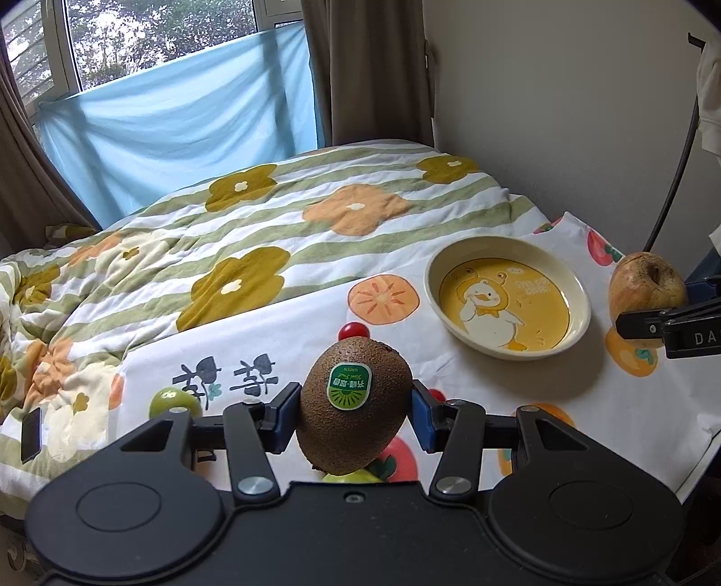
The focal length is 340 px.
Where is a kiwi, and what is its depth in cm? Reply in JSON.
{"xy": [341, 436], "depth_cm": 12.4}
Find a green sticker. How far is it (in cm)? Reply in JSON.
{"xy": [349, 381], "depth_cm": 12.8}
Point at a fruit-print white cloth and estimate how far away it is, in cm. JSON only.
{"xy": [622, 405], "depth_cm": 25.7}
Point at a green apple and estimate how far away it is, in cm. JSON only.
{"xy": [169, 397], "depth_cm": 26.7}
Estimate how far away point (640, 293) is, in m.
0.163
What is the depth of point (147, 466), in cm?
6.0
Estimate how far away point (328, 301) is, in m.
0.402
